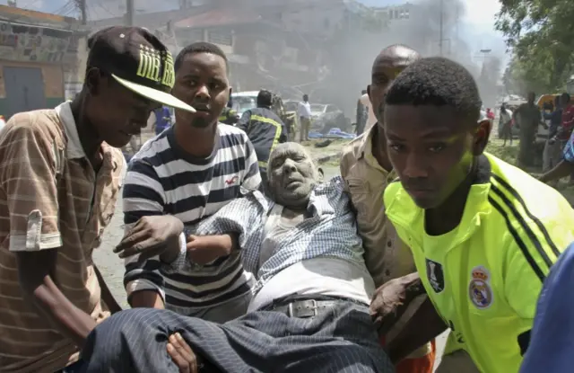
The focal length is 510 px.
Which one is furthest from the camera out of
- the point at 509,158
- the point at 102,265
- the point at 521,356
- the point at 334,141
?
the point at 334,141

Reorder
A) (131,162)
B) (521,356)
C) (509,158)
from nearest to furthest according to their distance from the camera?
1. (521,356)
2. (131,162)
3. (509,158)

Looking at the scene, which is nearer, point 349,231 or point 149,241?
point 149,241

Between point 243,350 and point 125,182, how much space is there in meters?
0.87

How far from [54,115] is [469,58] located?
72.7 meters

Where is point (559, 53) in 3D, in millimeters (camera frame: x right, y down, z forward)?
(7259, -3540, 13727)

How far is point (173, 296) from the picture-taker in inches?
88.6

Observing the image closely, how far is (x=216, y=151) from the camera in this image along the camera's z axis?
7.44ft

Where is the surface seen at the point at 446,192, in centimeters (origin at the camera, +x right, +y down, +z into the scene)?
(49, 2, 158)

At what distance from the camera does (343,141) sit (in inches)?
754

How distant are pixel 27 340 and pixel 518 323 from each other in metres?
1.52

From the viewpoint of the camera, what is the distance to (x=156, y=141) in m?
2.21

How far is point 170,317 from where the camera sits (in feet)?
5.36

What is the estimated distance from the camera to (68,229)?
1.70m

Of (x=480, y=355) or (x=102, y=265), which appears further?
(x=102, y=265)

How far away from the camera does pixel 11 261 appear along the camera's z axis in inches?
64.5

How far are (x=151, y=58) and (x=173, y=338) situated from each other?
91 centimetres

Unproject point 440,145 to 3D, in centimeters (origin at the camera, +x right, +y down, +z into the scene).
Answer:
(45, -12, 152)

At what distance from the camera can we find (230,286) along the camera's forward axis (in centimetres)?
229

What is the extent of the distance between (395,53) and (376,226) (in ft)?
2.69

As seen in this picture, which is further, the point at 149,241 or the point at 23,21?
the point at 23,21

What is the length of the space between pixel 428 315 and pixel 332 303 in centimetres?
38

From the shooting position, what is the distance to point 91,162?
180 centimetres
